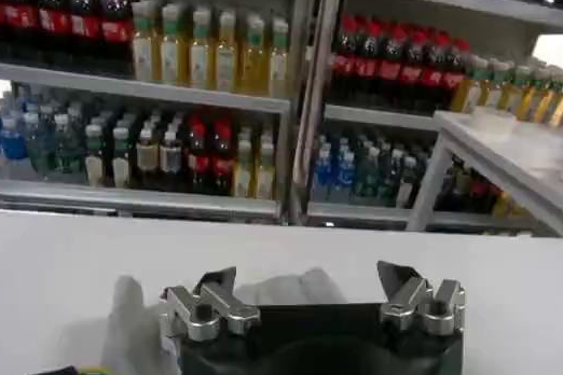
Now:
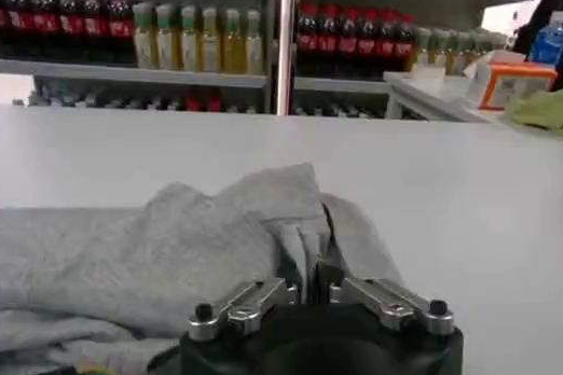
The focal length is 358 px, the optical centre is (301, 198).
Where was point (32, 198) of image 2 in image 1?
out of view
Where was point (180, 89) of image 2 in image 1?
[184, 106]
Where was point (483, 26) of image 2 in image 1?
[536, 55]
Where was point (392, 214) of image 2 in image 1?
out of view
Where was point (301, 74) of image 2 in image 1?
[331, 101]
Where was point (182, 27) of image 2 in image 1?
[193, 34]
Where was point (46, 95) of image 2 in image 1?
[22, 98]
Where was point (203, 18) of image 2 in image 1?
[219, 26]
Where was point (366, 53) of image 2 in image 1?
[409, 81]
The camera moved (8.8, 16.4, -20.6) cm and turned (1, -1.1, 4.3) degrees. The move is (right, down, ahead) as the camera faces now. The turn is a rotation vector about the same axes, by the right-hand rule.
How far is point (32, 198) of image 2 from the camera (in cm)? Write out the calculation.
Match in image 1: out of view, so can't triangulate
Estimated depth ~ 28.5 cm
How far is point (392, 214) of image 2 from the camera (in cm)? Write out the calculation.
Match in image 1: out of view, so can't triangulate
Estimated depth ~ 31.5 cm
